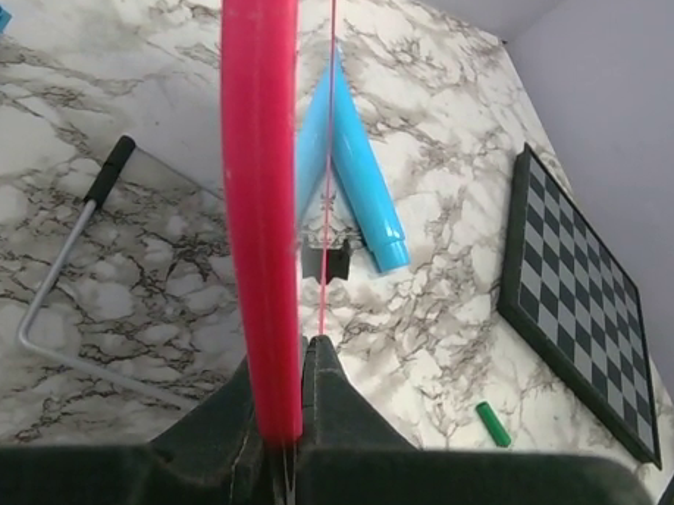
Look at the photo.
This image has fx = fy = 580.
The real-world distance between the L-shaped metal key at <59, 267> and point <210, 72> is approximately twenty-one centimetres.
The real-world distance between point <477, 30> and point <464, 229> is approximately forty-five centimetres.
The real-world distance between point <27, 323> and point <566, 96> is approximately ninety-three centimetres.
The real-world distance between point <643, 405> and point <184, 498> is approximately eighty-one centimetres.
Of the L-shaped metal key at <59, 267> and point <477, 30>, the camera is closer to the L-shaped metal key at <59, 267>.
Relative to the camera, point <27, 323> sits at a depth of twenty-seven centimetres.
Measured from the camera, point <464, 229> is sixty-two centimetres away.
